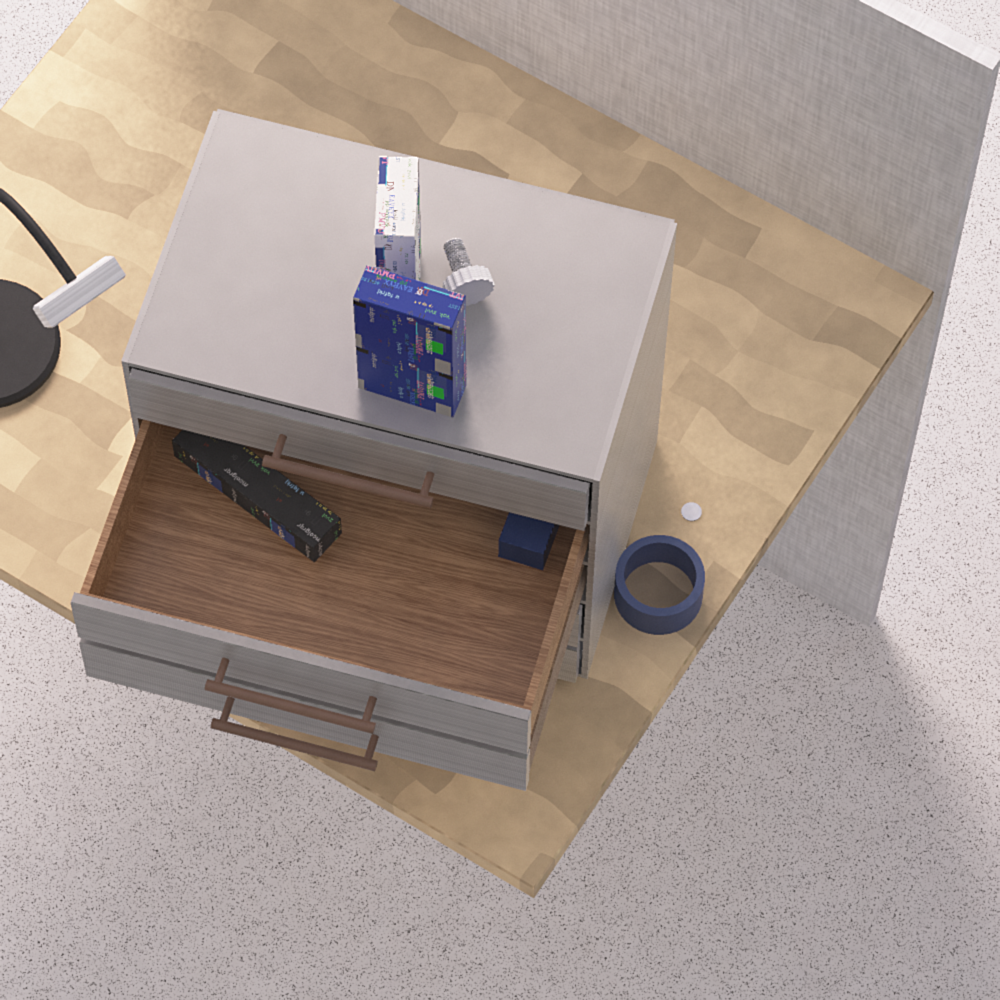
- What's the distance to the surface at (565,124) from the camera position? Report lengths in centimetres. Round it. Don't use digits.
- Four hundred twenty-seven centimetres.
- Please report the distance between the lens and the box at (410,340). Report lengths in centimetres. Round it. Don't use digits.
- Three hundred forty-seven centimetres.
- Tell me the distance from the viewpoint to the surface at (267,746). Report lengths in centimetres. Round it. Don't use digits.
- Four hundred eighty-eight centimetres.
